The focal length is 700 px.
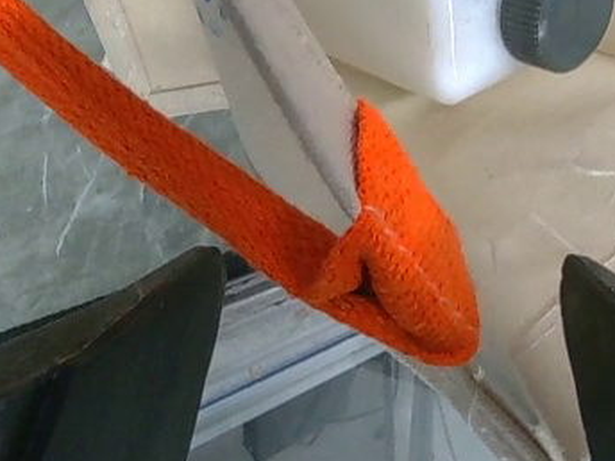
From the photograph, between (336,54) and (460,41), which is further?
(336,54)

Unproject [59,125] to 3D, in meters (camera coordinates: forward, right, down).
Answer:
(0.304, -0.103, -0.044)

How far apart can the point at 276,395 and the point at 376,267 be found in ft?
1.222

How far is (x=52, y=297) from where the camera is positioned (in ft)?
1.111

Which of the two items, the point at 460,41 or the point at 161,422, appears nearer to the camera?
the point at 161,422

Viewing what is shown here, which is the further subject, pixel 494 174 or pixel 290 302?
pixel 290 302

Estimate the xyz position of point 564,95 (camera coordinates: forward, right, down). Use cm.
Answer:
(23.3, 8.9, -4.7)

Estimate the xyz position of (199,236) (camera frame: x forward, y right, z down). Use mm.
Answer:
(371, -55, 3)

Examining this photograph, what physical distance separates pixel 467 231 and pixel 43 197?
0.638 ft

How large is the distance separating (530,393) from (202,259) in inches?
3.09

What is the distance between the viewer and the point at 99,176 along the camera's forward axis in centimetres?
32.4

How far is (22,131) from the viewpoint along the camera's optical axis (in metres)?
0.296

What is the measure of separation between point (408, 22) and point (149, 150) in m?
0.095

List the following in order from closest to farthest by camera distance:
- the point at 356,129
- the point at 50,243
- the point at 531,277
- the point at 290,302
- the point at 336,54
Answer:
1. the point at 356,129
2. the point at 531,277
3. the point at 336,54
4. the point at 50,243
5. the point at 290,302

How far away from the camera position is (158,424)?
0.118 meters

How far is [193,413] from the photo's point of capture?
0.137m

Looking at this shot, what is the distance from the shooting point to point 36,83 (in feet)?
0.441

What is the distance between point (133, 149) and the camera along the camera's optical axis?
0.413ft

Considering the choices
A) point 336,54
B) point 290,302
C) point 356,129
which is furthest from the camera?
point 290,302

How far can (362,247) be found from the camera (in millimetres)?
92

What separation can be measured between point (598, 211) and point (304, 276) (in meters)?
0.113

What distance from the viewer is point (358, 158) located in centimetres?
9.7

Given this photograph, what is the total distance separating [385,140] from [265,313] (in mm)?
321
